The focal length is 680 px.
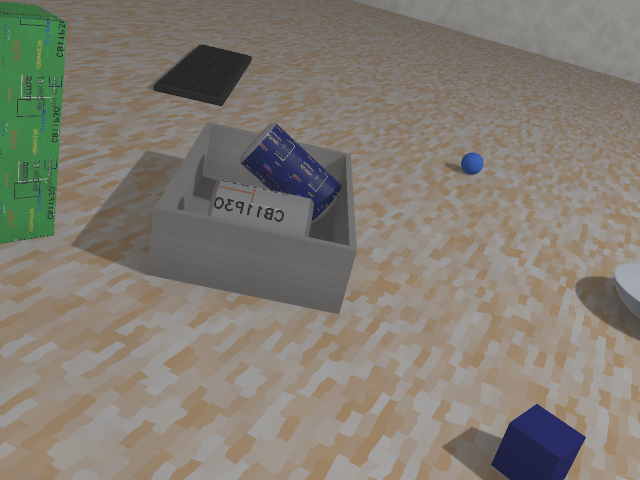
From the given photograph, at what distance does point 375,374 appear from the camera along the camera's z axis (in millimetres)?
621

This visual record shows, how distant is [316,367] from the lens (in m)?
0.610

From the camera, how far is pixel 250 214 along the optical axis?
724 mm

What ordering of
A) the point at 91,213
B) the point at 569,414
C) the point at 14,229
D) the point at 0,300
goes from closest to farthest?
the point at 0,300 < the point at 569,414 < the point at 14,229 < the point at 91,213

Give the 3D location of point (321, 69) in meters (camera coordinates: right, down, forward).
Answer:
(0.004, -0.442, 1.767)

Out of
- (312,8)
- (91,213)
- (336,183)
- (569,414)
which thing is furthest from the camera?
(312,8)

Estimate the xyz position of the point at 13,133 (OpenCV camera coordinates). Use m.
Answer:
(-0.284, -0.099, 0.633)

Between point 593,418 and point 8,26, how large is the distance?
631 mm

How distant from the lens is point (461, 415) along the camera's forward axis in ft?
1.953

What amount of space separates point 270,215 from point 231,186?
55mm

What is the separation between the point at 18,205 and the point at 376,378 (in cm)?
38.5

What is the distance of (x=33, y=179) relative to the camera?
66.8 cm

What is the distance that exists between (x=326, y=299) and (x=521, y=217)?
51.7cm

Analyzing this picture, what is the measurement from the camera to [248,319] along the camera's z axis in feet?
2.148

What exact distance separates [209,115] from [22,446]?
2.712ft

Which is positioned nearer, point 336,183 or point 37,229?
point 37,229

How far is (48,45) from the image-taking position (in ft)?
2.026

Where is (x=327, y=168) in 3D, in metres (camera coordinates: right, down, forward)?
(0.010, -0.099, 0.942)

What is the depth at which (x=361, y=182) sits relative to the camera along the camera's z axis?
1.070 m

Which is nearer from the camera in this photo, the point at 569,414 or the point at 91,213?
the point at 569,414

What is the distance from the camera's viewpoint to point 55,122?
65.6 centimetres

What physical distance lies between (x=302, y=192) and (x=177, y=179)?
6.49 inches

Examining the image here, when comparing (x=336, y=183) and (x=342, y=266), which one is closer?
(x=342, y=266)
